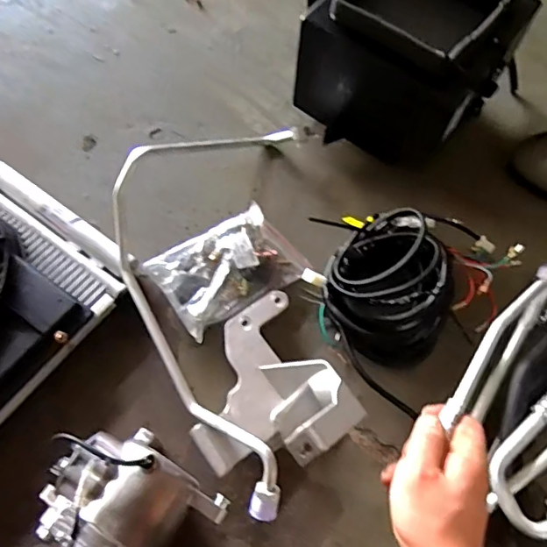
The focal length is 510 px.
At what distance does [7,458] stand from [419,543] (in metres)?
0.469

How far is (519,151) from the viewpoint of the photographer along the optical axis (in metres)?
0.764

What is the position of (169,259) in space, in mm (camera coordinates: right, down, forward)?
(-132, -18, 647)

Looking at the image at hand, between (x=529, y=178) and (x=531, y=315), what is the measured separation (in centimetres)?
22.4

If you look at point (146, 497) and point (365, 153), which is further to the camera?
point (365, 153)

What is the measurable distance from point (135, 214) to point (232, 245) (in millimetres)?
126

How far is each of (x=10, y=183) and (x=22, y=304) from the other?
6.92 inches

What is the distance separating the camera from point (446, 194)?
0.697 m

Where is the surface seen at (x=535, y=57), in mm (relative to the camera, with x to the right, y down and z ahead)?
(431, -356, 841)

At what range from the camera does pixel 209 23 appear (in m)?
0.857

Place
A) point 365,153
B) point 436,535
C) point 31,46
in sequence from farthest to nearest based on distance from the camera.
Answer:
1. point 31,46
2. point 365,153
3. point 436,535

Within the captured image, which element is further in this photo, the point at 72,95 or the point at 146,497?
the point at 72,95

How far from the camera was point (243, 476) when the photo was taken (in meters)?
0.581

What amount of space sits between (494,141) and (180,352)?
55.3cm

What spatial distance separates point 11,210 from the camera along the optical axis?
0.649 m

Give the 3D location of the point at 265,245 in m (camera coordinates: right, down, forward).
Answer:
(-0.011, -0.036, 0.663)

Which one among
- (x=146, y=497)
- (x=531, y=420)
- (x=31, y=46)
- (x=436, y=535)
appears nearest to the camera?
(x=436, y=535)

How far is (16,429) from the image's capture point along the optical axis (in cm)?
58.5

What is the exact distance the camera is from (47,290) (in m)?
0.602

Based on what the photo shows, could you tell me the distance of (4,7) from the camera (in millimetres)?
839

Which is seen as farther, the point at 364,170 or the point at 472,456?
the point at 364,170

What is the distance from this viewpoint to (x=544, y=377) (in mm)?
618

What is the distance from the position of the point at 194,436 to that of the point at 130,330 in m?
0.171
